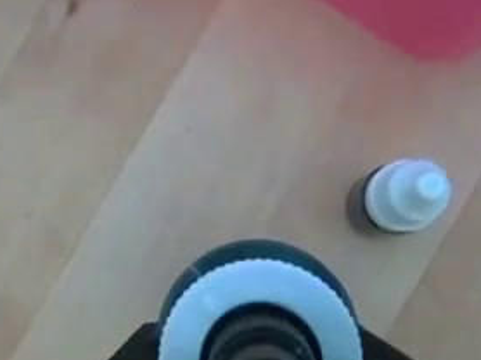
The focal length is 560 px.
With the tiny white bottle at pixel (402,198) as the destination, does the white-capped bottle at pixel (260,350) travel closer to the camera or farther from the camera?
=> Farther.
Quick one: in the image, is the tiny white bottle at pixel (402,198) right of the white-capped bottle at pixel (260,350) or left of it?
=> Right.
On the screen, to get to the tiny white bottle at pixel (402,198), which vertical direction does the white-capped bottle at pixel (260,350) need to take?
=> Up.
